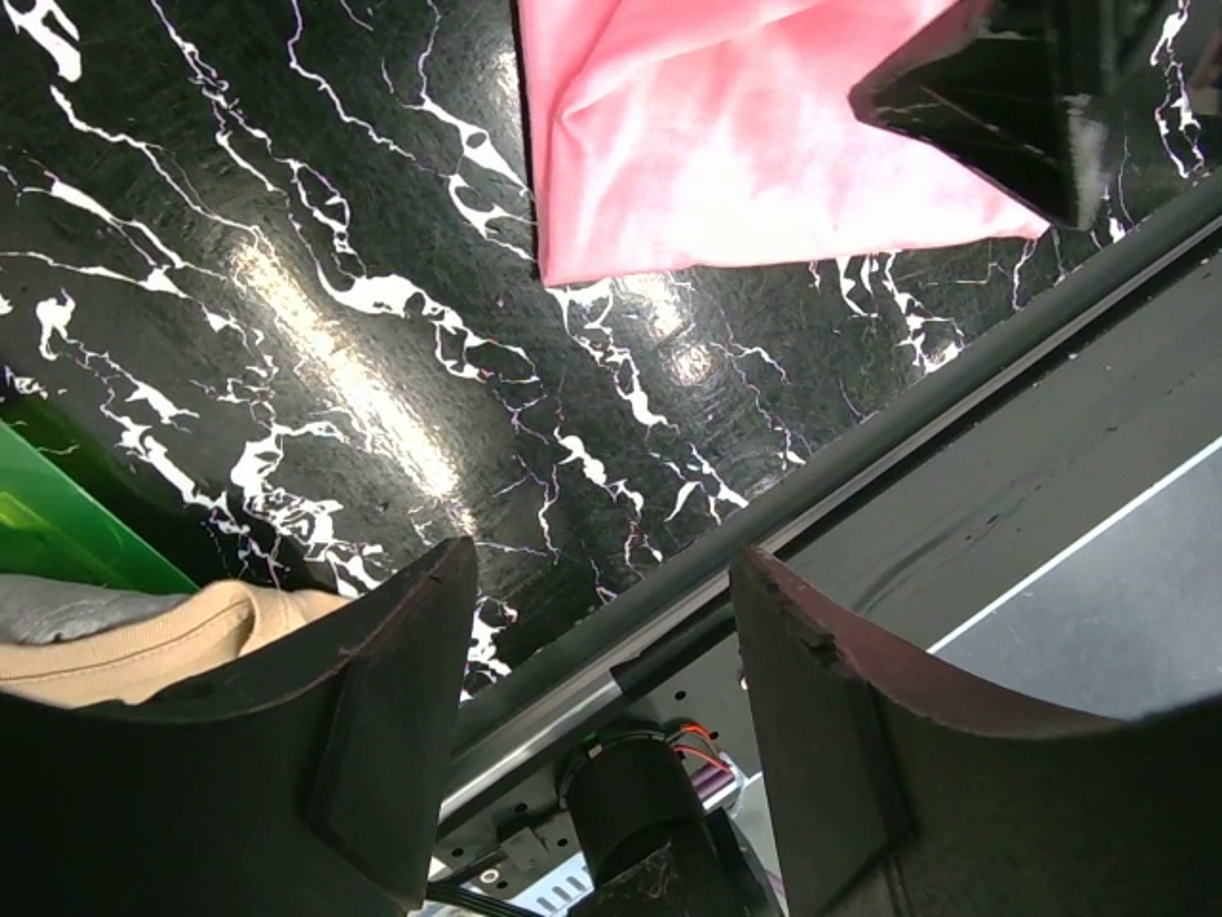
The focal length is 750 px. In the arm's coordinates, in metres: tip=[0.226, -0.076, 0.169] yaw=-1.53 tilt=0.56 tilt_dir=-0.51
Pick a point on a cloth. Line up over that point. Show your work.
Cloth: pixel (697, 138)
Spot straight below the gripper: (482, 362)
Error right in the picture ≈ 0.080 m
Error up in the picture ≈ 0.081 m
Picture right, in the arm's axes = (cos(yaw), sin(yaw)) = (cos(-1.53), sin(-1.53)) = (0.041, -0.999)
Picture up, in the arm's axes = (-sin(yaw), cos(yaw)) = (0.999, 0.041)
Move = error right · picture right + error up · picture up = 0.080 · (0.041, -0.999) + 0.081 · (0.999, 0.041) = (0.084, -0.077) m
Target = tip + move = (0.226, -0.076) + (0.084, -0.077) = (0.310, -0.153) m
Length of the move = √(0.084² + (-0.077)²) = 0.114 m
Lined up before the move (within 0.02 m)? 0.114 ≥ 0.02, so no
